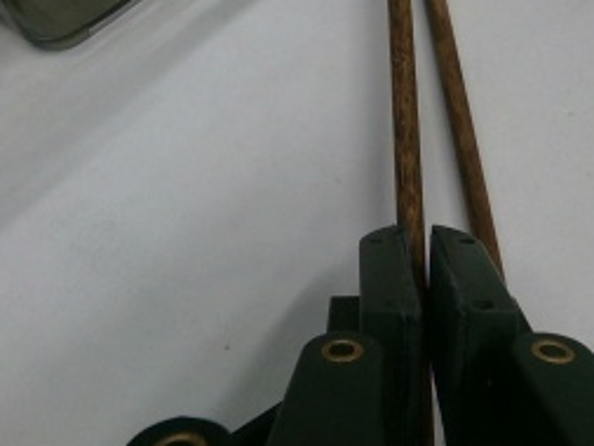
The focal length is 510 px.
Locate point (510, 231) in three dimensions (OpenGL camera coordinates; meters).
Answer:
(0.055, -0.002, -0.126)

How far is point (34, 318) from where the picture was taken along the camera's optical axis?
128 millimetres

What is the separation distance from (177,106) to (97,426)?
8.8 cm

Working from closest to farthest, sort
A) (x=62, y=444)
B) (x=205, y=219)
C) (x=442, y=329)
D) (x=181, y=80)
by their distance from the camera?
(x=442, y=329) < (x=62, y=444) < (x=205, y=219) < (x=181, y=80)

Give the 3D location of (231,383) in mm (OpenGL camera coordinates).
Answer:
(-14, -36, -115)

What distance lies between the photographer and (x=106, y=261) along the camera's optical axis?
133 mm

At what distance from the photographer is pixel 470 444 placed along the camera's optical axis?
0.248ft

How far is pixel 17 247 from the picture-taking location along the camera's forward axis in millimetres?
137

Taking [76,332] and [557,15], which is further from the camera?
[557,15]

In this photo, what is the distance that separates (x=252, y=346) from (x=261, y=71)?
3.34 inches

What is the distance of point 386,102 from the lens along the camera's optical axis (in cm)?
15.0

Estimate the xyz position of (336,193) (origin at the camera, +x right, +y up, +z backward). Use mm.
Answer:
(11, 8, -136)

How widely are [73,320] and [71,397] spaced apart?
18mm

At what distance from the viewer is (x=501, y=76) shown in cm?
15.1

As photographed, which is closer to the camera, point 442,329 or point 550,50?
point 442,329

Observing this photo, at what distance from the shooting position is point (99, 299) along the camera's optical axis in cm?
12.8

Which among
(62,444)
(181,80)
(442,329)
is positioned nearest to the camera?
(442,329)

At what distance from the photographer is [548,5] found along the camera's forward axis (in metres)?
0.164

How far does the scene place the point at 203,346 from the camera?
12.0cm

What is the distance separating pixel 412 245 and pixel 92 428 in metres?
0.078

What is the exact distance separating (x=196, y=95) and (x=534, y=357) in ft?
0.405

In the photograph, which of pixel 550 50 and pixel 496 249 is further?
pixel 550 50
